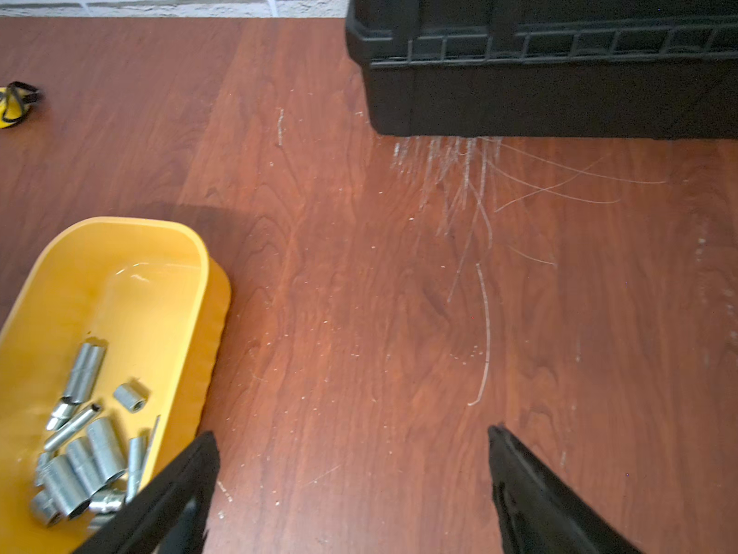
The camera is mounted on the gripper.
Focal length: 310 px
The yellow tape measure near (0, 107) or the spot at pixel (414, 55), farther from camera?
yellow tape measure near (0, 107)
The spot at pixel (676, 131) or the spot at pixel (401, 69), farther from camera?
spot at pixel (676, 131)
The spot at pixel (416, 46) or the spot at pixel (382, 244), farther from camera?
spot at pixel (382, 244)
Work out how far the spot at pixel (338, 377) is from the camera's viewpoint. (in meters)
0.266
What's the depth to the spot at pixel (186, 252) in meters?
0.286
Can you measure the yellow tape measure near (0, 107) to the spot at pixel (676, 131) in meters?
0.782
